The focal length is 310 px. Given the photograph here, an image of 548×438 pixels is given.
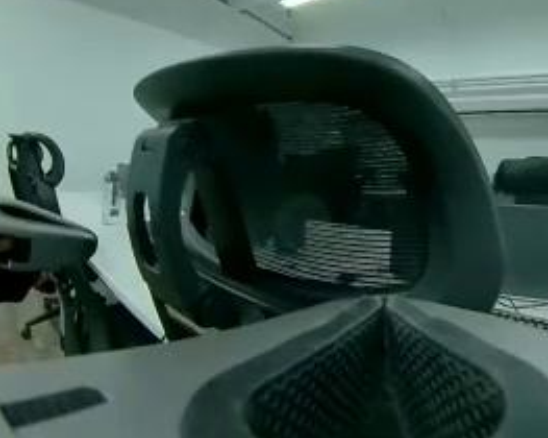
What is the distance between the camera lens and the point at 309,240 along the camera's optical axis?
202mm

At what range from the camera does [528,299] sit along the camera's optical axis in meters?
0.615

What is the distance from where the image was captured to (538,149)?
2.564 m

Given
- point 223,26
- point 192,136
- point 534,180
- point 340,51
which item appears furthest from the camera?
point 223,26

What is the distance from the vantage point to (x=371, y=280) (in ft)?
0.606

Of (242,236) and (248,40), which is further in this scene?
(248,40)

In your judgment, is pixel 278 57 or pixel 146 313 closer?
pixel 278 57

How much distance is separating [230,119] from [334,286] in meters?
0.116

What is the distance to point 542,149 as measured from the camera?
253.3cm

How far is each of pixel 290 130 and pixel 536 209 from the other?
2.392 feet

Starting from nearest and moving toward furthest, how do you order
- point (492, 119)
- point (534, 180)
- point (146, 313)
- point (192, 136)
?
1. point (192, 136)
2. point (146, 313)
3. point (534, 180)
4. point (492, 119)

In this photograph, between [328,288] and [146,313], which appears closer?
[328,288]

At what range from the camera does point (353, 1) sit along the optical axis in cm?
351.2

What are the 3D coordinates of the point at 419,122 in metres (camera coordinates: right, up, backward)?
(0.070, 0.046, -0.137)

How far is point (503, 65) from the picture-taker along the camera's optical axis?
7.968 feet

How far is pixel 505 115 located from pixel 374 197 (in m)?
3.750

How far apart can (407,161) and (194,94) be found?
0.126 m

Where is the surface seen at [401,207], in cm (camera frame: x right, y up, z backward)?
(7.0, 0.5, -16.8)

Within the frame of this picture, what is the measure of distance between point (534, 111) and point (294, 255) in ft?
12.331

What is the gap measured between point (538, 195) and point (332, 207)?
175.5 cm

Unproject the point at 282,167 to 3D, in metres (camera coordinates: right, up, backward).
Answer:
(0.004, 0.030, -0.190)

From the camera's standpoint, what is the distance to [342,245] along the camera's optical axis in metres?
0.192

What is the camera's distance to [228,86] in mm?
161
